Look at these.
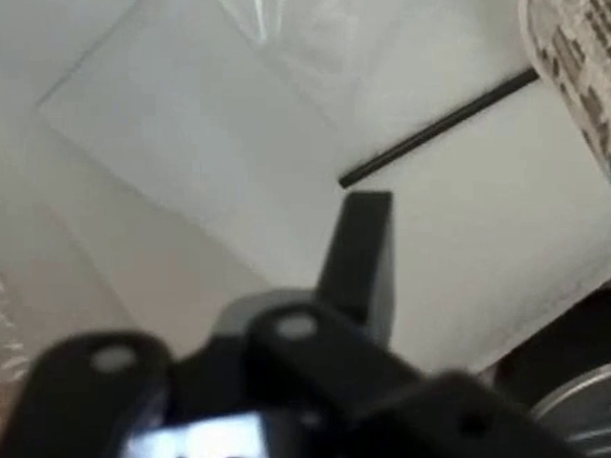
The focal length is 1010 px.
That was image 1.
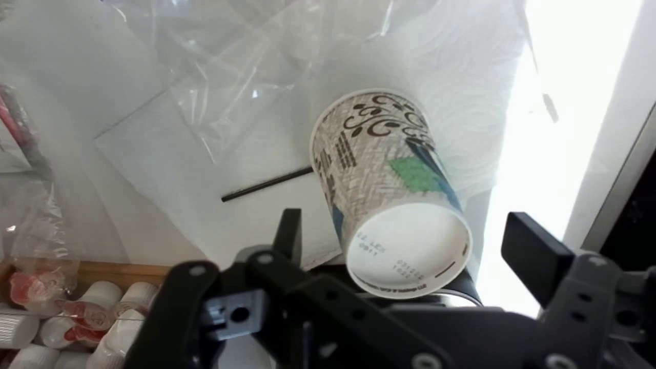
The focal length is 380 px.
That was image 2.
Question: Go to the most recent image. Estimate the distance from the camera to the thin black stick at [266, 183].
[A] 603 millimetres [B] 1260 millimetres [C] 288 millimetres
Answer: C

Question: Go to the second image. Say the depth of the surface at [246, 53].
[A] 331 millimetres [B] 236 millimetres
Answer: B

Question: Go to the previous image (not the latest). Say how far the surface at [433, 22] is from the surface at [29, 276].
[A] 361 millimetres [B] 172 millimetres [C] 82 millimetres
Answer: B

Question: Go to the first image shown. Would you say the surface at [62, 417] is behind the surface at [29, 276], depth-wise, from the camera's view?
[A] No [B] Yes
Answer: A

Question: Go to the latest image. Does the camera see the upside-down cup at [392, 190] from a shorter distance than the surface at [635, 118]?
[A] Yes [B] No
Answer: A

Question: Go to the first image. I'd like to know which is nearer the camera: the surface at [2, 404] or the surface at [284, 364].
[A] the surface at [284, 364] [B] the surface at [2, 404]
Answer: A

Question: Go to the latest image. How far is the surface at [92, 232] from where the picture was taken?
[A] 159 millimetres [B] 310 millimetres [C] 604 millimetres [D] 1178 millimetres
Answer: B

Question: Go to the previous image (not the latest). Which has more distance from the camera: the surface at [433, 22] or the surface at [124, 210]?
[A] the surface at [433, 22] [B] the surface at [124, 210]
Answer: B

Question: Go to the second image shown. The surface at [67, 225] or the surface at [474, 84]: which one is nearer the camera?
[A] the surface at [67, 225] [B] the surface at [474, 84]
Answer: B

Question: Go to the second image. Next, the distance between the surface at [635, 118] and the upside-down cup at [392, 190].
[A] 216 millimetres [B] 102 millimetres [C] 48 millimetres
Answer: A

